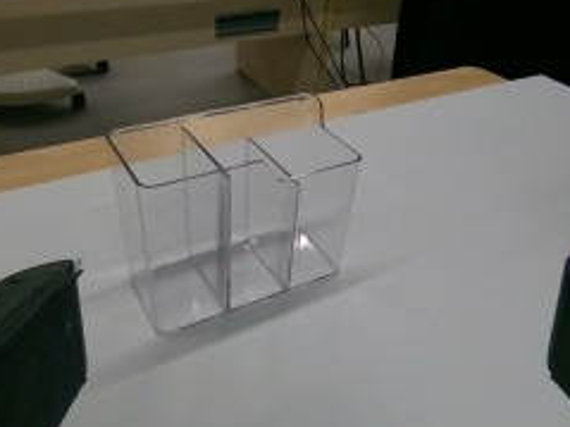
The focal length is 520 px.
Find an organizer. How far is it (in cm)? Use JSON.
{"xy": [234, 177], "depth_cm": 24.9}
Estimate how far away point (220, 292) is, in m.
0.294
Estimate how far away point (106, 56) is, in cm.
139.8
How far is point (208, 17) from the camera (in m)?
1.478
